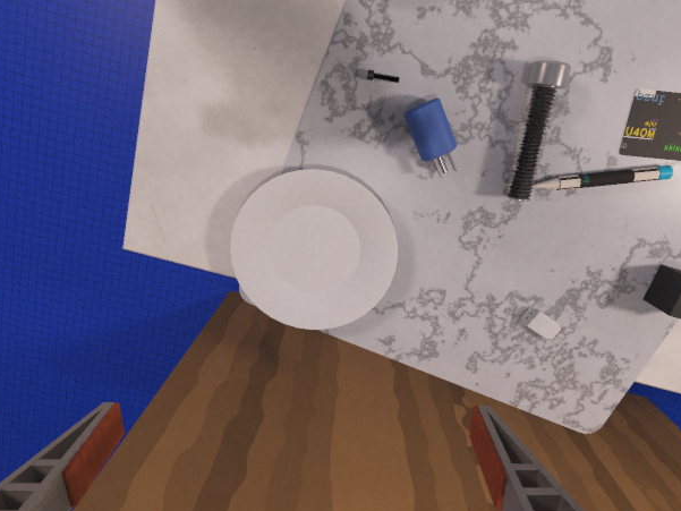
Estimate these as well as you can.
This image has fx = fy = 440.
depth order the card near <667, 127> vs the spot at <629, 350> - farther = spot at <629, 350>
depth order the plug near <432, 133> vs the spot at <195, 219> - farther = spot at <195, 219>
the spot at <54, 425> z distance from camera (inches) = 49.4
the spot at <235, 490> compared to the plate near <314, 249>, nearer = plate near <314, 249>
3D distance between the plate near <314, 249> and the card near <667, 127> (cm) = 32.1
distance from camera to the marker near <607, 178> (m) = 0.369
